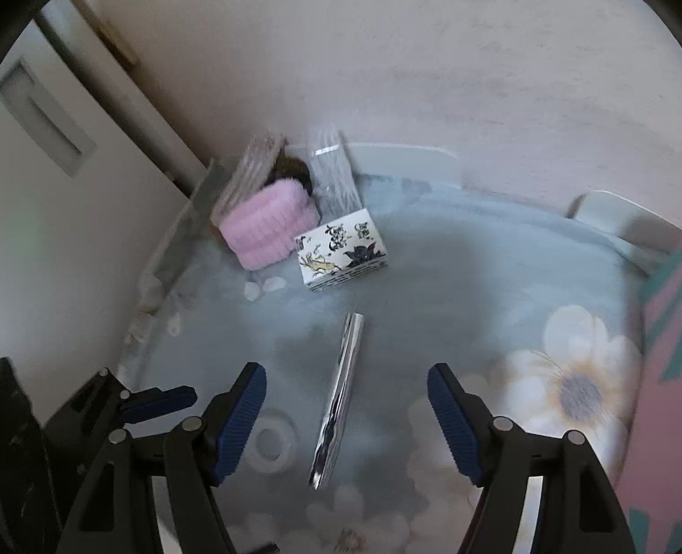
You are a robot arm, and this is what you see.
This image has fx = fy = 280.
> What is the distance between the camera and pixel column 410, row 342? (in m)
About 0.187 meters.
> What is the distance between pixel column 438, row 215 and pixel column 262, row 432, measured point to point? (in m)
About 0.231 meters.
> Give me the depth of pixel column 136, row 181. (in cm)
About 26.6 centimeters.
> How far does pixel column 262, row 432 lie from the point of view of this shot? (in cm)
About 18.5 centimeters.
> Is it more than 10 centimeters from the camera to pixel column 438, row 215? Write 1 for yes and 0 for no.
1
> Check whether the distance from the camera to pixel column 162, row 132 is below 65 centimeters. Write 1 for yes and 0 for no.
1
